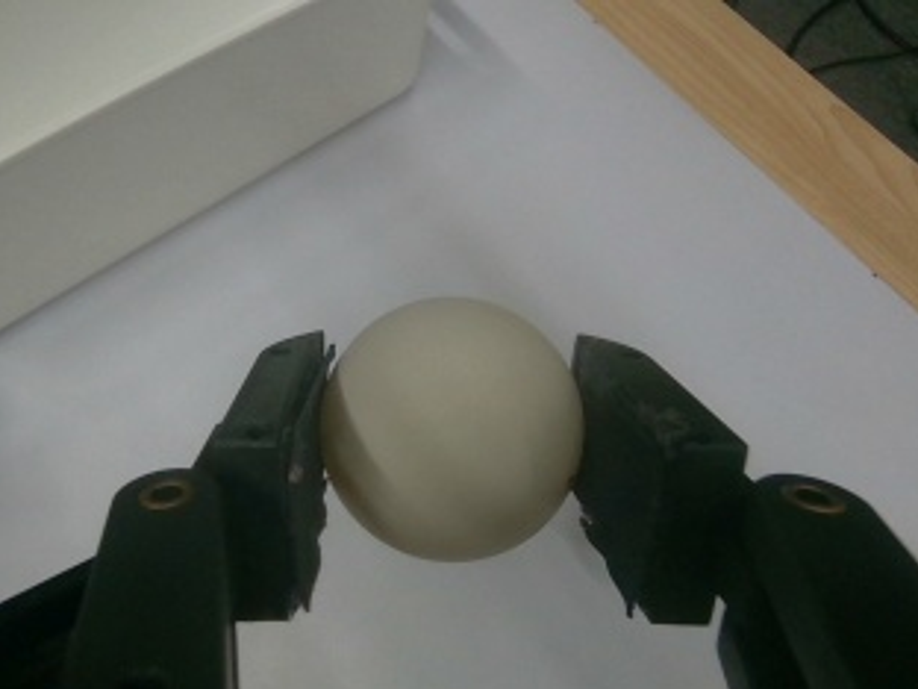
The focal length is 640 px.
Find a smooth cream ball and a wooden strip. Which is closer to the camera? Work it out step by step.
Smooth cream ball: at (451, 425), depth ~ 8.6 cm
Wooden strip: at (910, 228), depth ~ 34.5 cm
Compare the depths: 8.6 < 34.5
Closer: smooth cream ball
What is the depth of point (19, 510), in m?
0.262
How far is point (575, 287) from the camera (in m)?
0.307
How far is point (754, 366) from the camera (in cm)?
29.6
